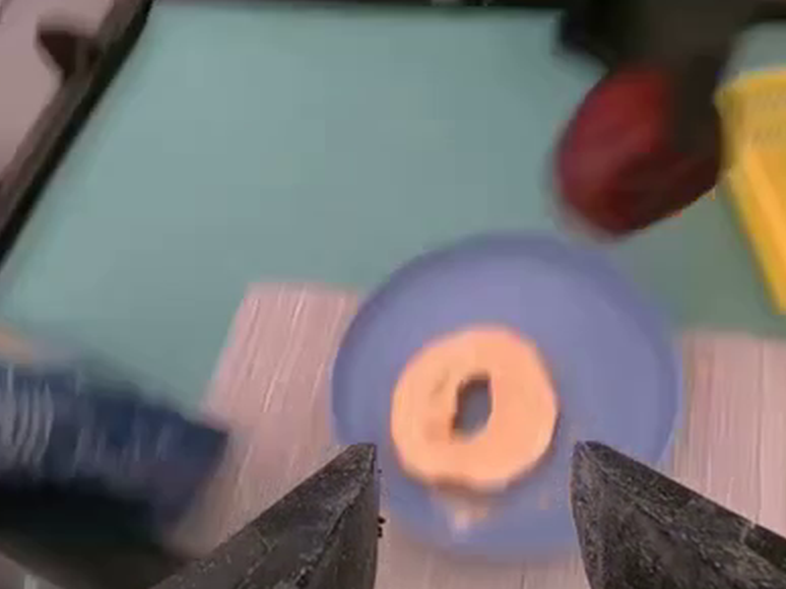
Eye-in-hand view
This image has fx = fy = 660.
fingertip distance (the plate near (x=598, y=346))	295 mm.
